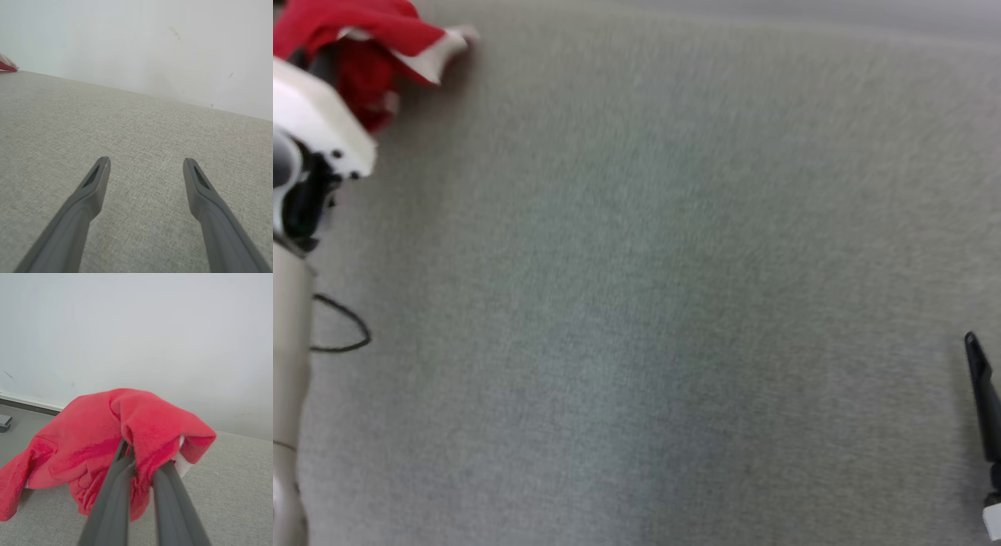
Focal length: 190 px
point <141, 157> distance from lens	15.7 centimeters.
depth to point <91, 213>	8.3 centimeters.
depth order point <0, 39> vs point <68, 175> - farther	Point <0, 39>.
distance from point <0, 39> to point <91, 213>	108.4 centimeters.
